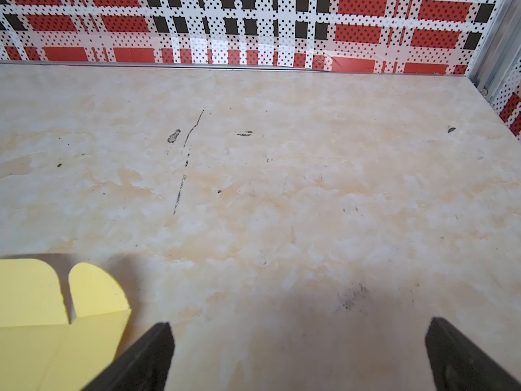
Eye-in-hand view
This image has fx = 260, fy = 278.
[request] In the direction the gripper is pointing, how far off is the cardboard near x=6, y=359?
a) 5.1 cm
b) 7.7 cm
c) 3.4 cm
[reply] c
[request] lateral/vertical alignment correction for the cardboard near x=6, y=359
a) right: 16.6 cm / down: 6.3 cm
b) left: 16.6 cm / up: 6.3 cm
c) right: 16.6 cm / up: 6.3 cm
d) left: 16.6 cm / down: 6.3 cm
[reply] d
